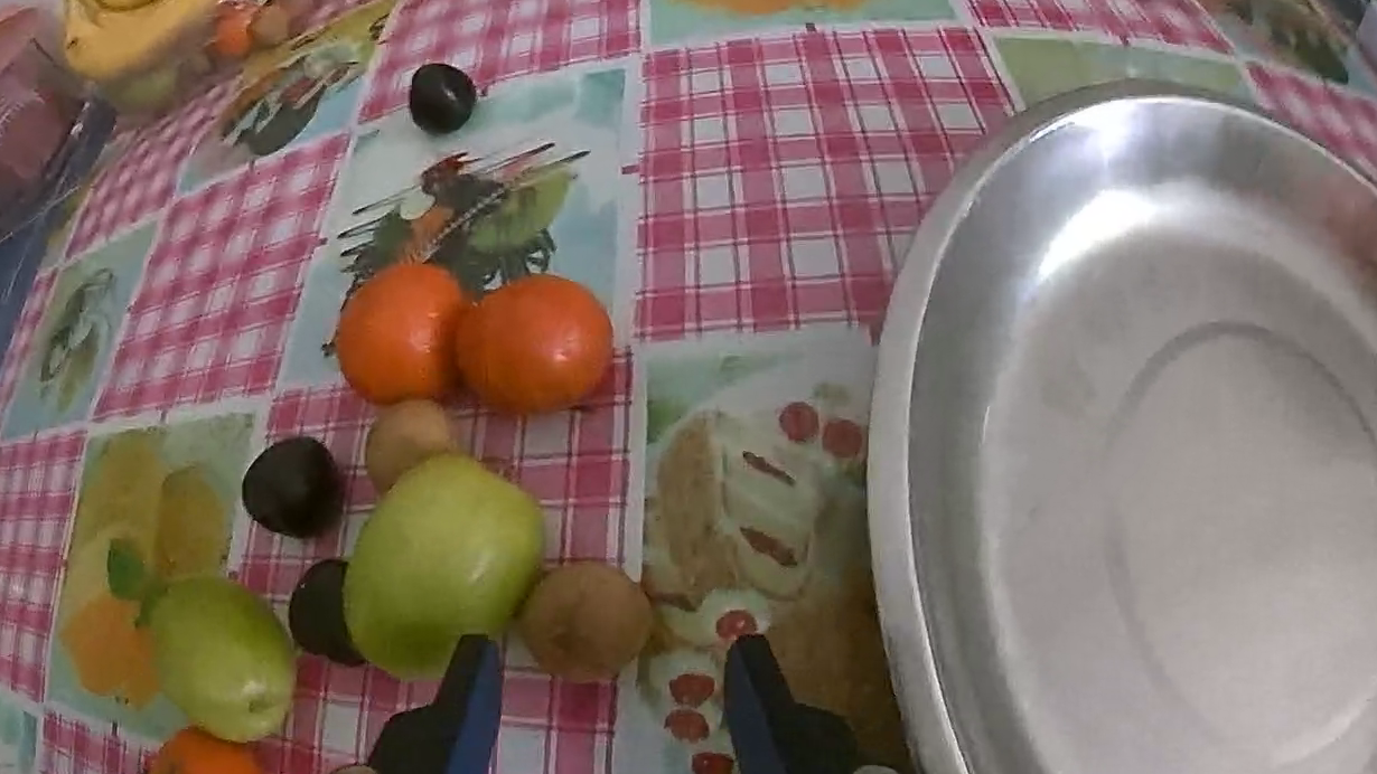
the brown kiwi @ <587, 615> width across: 0.026 meters
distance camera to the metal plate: 0.124 meters
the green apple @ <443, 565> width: 0.036 meters
